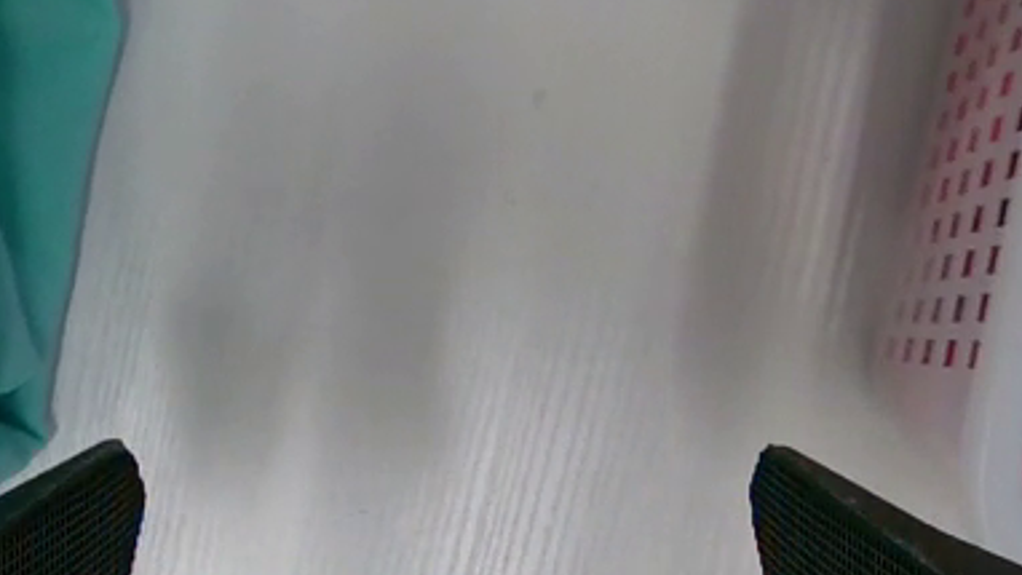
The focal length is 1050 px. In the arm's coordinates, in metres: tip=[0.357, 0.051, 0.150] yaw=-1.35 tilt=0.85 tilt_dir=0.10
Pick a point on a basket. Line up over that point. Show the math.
Basket: pixel (980, 389)
Where the gripper would land: (380, 393)
Offset right in the picture ≈ 0.106 m
Offset up in the picture ≈ 0.008 m
Picture right, in the arm's axes = (cos(yaw), sin(yaw)) = (cos(-1.35), sin(-1.35)) = (0.219, -0.976)
Picture up, in the arm's axes = (-sin(yaw), cos(yaw)) = (0.976, 0.219)
Move = offset right × picture right + offset up × picture up = 0.106 × (0.219, -0.976) + 0.008 × (0.976, 0.219) = (0.031, -0.102) m
New position = tip + move = (0.357, 0.051) + (0.031, -0.102) = (0.388, -0.051) m
Distance to move = √(0.031² + (-0.102)²) = 0.107 m
Lined up to begin with (within 0.02 m)? 0.107 ≥ 0.02, so no
